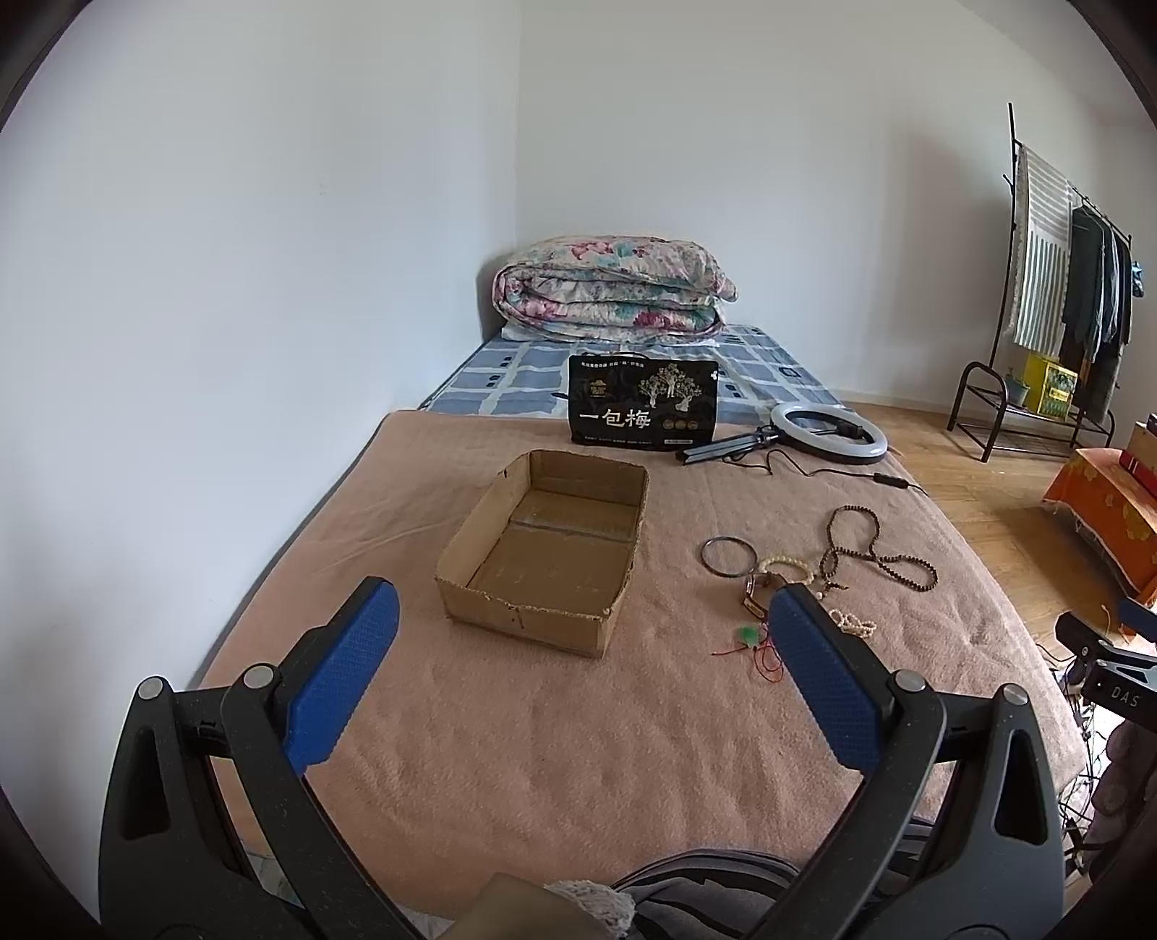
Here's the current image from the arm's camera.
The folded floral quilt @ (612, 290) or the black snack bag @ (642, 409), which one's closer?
The black snack bag.

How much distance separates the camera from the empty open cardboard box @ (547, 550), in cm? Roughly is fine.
Around 50 cm.

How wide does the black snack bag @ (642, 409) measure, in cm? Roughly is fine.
Around 15 cm.

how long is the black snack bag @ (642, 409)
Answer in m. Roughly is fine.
Around 0.24 m.

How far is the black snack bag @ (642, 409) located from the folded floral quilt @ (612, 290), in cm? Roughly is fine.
Around 72 cm.

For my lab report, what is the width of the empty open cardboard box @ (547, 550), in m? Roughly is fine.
Around 0.19 m.

